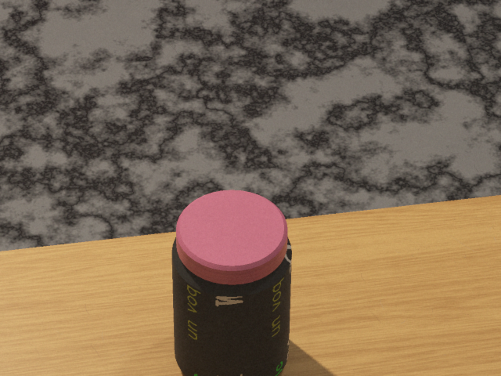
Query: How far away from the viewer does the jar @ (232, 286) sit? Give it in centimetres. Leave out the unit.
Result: 116
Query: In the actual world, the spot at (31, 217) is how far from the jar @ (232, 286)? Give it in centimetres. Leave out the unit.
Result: 104
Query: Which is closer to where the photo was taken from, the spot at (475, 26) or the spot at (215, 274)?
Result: spot at (215, 274)
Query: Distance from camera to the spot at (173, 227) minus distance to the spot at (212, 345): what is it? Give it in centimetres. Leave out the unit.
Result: 97
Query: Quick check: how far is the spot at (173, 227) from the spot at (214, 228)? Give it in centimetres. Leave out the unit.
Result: 100
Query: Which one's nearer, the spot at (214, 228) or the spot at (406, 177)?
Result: spot at (214, 228)
